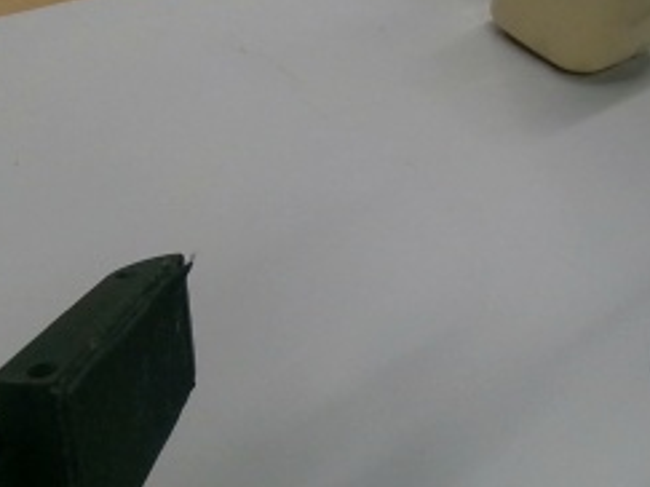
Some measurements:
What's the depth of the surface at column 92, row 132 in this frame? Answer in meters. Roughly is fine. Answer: It's about 0.27 meters away.
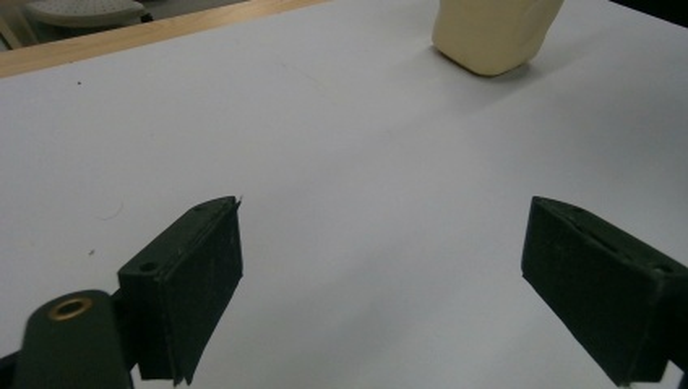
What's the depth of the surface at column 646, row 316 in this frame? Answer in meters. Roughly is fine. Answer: It's about 0.06 meters away.
